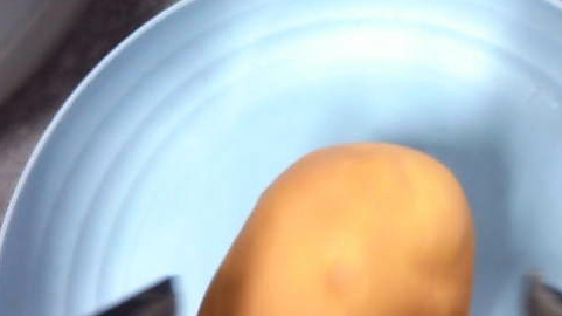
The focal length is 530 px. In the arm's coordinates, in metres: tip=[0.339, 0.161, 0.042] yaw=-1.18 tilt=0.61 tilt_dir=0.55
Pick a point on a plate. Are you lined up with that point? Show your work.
Plate: at (438, 55)
Where the gripper would land if lowered vertically: (352, 289)
Error right in the image ≈ 0.024 m
Error up in the image ≈ 0.072 m
Image right, in the arm's axes = (cos(yaw), sin(yaw)) = (cos(-1.18), sin(-1.18)) = (0.381, -0.925)
Image up, in the arm's axes = (-sin(yaw), cos(yaw)) = (0.925, 0.381)
Move = error right × image right + error up × image up = 0.024 × (0.381, -0.925) + 0.072 × (0.925, 0.381) = (0.076, 0.005) m
Target = tip + move = (0.339, 0.161) + (0.076, 0.005) = (0.415, 0.166) m
Length of the move = √(0.076² + 0.005²) = 0.076 m
Lined up (within 0.02 m)? 0.076 ≥ 0.02, so no
